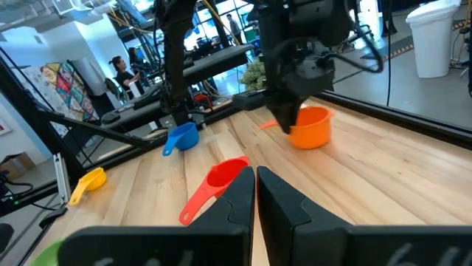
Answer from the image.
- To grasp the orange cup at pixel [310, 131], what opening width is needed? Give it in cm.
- About 6.8 centimeters, judging by the image.
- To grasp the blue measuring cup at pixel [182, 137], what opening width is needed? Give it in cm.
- About 8.6 centimeters, judging by the image.
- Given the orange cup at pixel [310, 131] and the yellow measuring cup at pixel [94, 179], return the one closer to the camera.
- The orange cup sits closer.
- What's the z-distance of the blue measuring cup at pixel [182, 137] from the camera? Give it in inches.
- That's 24.7 inches.
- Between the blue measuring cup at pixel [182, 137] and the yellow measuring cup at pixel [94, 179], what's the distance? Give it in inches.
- roughly 10.4 inches
